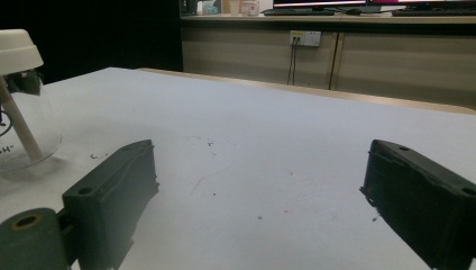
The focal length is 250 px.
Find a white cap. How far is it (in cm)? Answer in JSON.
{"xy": [20, 59], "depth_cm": 19.6}
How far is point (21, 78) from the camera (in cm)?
19.9
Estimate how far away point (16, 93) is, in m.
0.20
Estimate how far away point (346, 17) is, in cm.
128.8
